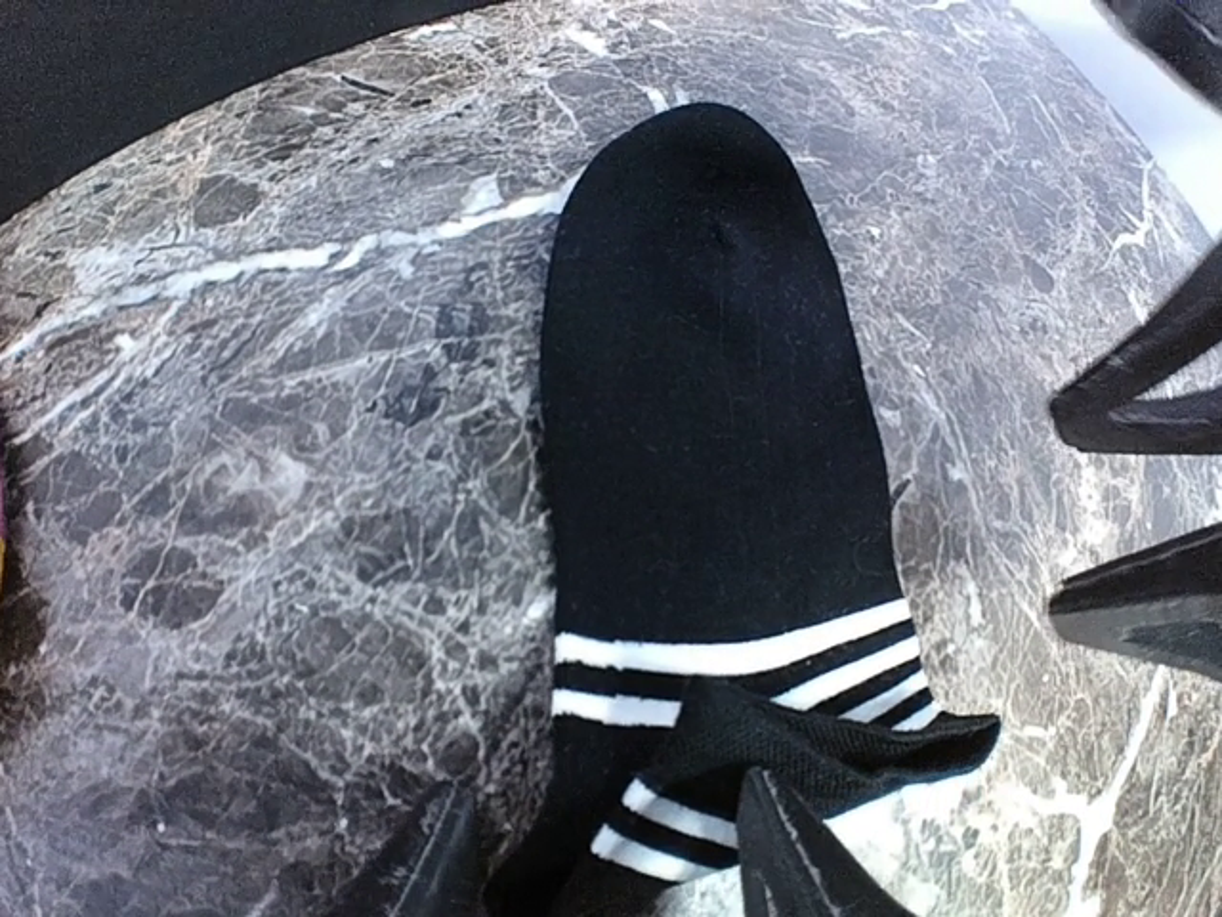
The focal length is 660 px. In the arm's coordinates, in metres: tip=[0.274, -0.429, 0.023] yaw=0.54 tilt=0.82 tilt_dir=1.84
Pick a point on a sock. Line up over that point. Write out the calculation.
Sock: pixel (715, 472)
Going straight down, the gripper lands at: (598, 802)
Gap right in the image ≈ 0.022 m
Gap up in the image ≈ 0.059 m
Image right, in the arm's axes = (cos(yaw), sin(yaw)) = (cos(0.54), sin(0.54)) = (0.858, 0.514)
Image up, in the arm's axes = (-sin(yaw), cos(yaw)) = (-0.514, 0.858)
Move = gap right * image right + gap up * image up = 0.022 * (0.858, 0.514) + 0.059 * (-0.514, 0.858) = (-0.011, 0.062) m
New position = tip + move = (0.274, -0.429) + (-0.011, 0.062) = (0.263, -0.367) m
Length of the move = sqrt((-0.011)^2 + 0.062^2) = 0.063 m
Already lined up (within 0.02 m)? 0.063 >= 0.02, so no
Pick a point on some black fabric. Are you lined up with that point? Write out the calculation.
Black fabric: pixel (100, 71)
Going straight down, the gripper lands at: (598, 802)
Gap right in the image ≈ -0.122 m
Gap up in the image ≈ 0.139 m
Image right, in the arm's axes = (cos(yaw), sin(yaw)) = (cos(0.54), sin(0.54)) = (0.858, 0.514)
Image up, in the arm's axes = (-sin(yaw), cos(yaw)) = (-0.514, 0.858)
Move = gap right * image right + gap up * image up = -0.122 * (0.858, 0.514) + 0.139 * (-0.514, 0.858) = (-0.176, 0.057) m
New position = tip + move = (0.274, -0.429) + (-0.176, 0.057) = (0.098, -0.372) m
Length of the move = sqrt((-0.176)^2 + 0.057^2) = 0.185 m
Lined up (within 0.02 m)? 0.185 >= 0.02, so no
